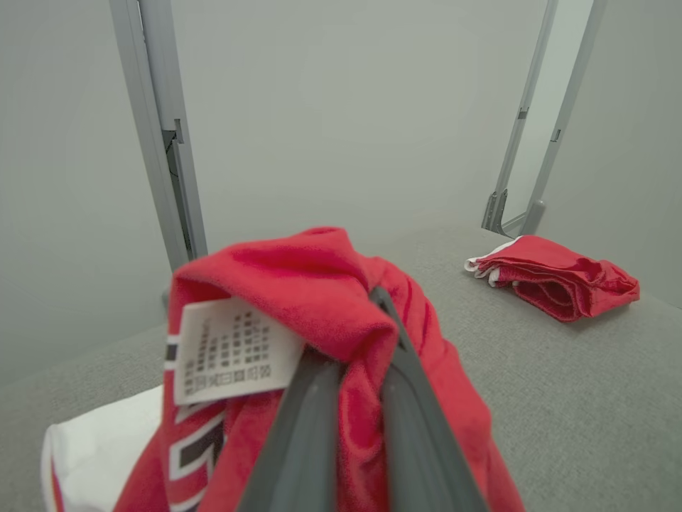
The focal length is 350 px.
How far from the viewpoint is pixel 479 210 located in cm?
118.9

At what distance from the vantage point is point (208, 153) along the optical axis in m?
0.57

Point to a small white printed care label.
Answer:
(229,351)

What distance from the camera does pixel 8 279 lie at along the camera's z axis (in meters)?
0.47

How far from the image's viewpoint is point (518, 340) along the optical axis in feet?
1.07

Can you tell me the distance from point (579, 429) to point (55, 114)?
631 millimetres

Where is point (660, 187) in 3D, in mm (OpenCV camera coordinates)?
(758, -166, 762)

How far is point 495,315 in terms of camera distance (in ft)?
1.19

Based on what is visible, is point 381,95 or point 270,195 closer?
point 270,195

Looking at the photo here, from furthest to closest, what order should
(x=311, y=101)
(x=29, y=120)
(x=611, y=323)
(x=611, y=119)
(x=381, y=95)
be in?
(x=611, y=119) > (x=381, y=95) > (x=311, y=101) > (x=29, y=120) > (x=611, y=323)

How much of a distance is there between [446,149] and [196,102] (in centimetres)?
64.1

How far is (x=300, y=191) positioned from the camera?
2.336 ft

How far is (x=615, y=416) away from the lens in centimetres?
25.2

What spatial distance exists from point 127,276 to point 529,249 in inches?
23.27

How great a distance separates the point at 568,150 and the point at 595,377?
871mm

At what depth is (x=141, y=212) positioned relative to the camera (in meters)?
0.54

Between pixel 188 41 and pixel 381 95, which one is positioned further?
pixel 381 95

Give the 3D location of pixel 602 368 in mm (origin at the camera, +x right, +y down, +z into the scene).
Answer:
(243, 104, 298)
